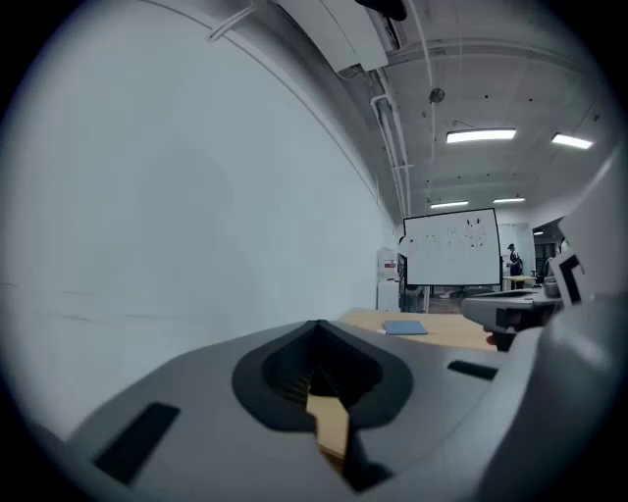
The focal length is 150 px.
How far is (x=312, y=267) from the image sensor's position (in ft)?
2.31

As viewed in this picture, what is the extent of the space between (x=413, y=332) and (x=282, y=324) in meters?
0.61

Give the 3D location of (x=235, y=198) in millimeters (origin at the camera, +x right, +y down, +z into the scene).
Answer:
(-235, -156, 397)

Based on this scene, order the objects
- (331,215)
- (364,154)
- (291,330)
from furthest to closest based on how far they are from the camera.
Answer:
(364,154) → (331,215) → (291,330)

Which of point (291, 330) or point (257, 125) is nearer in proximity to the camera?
point (291, 330)

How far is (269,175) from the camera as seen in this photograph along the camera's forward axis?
1.664 ft

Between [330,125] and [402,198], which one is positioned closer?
[330,125]

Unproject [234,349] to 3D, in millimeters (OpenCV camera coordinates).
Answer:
(-41, 51, 62)

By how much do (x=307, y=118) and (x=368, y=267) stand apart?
144.0cm

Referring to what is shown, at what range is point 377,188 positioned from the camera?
223.9 cm

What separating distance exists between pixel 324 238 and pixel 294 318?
0.44 m

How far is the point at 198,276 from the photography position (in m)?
0.31

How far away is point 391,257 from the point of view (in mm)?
1846

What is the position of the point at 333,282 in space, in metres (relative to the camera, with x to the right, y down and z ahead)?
(0.112, 0.191, 0.861)

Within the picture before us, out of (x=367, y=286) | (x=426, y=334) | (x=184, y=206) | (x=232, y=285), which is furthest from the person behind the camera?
(x=367, y=286)

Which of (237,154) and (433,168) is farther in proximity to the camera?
(433,168)

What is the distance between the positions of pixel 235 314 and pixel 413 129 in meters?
3.28

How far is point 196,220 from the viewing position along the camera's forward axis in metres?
0.31

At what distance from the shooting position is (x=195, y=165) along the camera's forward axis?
11.53 inches

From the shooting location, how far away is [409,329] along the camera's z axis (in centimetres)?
61.0

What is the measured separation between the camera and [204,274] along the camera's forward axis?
1.052ft

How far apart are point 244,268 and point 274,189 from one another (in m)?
0.31

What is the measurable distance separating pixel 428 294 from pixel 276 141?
3.33 meters
